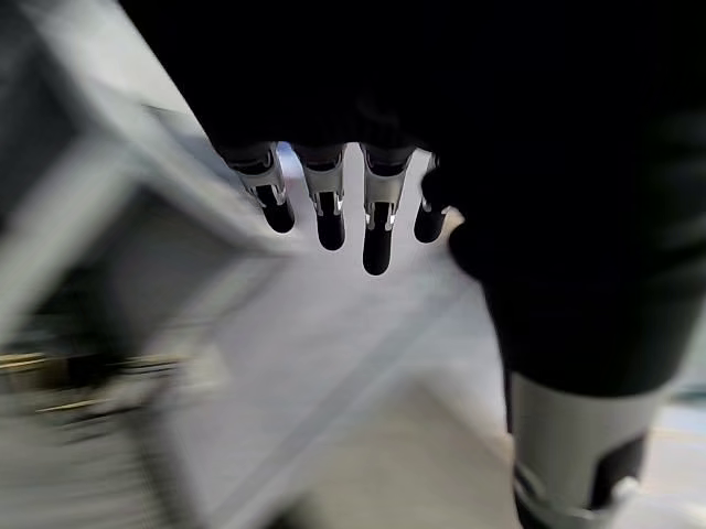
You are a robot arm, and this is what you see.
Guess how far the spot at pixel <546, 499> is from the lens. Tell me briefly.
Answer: Close to 104 millimeters.
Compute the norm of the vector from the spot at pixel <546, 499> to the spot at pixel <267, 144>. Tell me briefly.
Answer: They're about 133 millimeters apart.
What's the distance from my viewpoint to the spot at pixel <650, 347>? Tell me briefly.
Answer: That's 70 millimeters.
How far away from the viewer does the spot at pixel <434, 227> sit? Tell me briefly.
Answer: Roughly 174 millimeters from the viewpoint.
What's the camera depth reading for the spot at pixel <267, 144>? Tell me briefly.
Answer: About 97 millimeters.
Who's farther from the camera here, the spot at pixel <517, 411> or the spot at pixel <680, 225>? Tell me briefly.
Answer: My answer is the spot at pixel <517, 411>.
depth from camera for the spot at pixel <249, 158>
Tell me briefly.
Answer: Approximately 100 millimeters.
